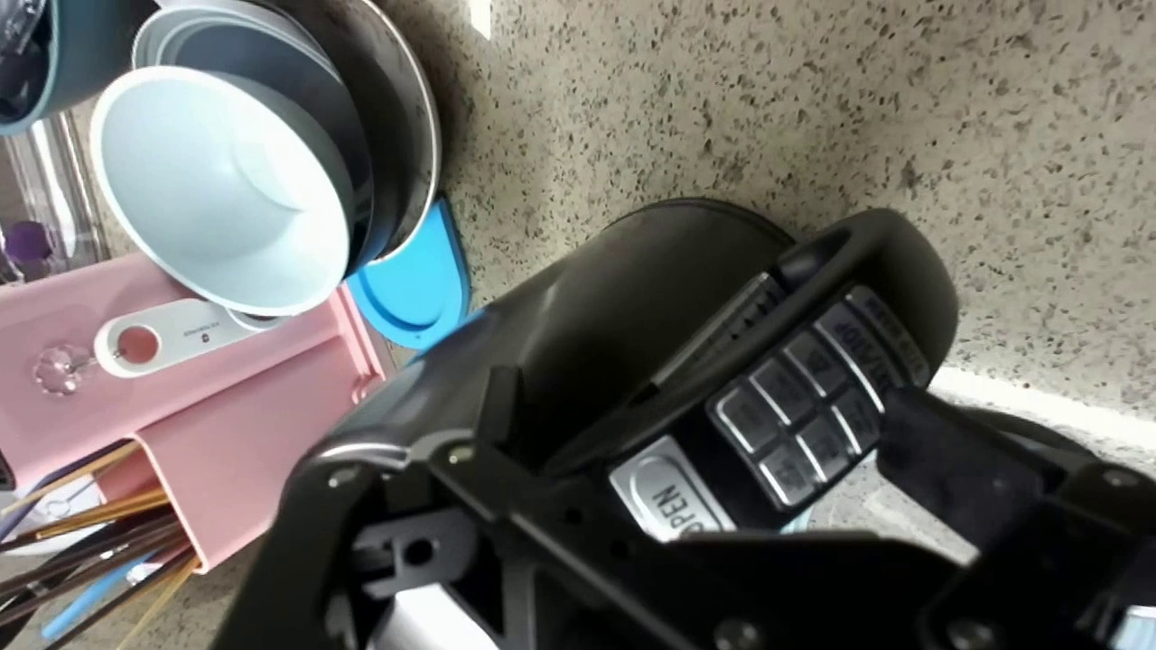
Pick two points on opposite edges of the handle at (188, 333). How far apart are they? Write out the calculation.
Actual span ≈ 3.4 cm
Edges: (177, 301), (196, 356)
Span in the image = √((196 - 177)² + (356 - 301)²) = 58 px
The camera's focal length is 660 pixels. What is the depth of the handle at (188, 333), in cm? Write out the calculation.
Distance = focal length × actual span / span in the image = 660 × 3.4 / 58 = 38.7 cm
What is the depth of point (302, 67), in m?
0.354
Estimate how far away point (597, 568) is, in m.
0.081
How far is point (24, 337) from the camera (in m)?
0.343
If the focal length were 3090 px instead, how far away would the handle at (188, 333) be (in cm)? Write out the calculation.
Distance = focal length × actual span / span in the image = 3090 × 3.4 / 58 = 181.1 cm
